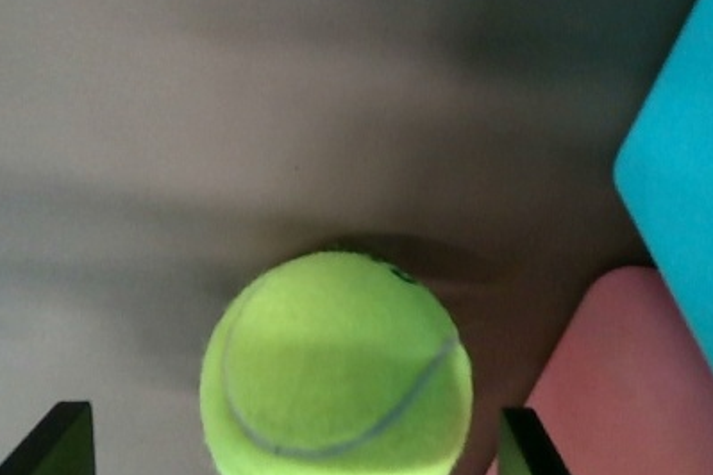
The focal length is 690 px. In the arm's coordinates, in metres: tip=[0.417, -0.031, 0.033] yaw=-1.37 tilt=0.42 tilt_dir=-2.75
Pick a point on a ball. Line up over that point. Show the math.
Ball: pixel (335, 391)
Spot straight below the gripper: (302, 420)
Gap right in the image ~ 0.007 m
Gap up in the image ~ 0.019 m
Image right, in the arm's axes = (cos(yaw), sin(yaw)) = (cos(-1.37), sin(-1.37)) = (0.199, -0.980)
Image up, in the arm's axes = (-sin(yaw), cos(yaw)) = (0.980, 0.199)
Move = gap right * image right + gap up * image up = 0.007 * (0.199, -0.980) + 0.019 * (0.980, 0.199) = (0.020, -0.003) m
New position = tip + move = (0.417, -0.031) + (0.020, -0.003) = (0.437, -0.034) m
Length of the move = sqrt(0.020**2 + (-0.003)**2) = 0.02022 m
Already lined up (within 0.02 m)? 0.02022 >= 0.02, so no
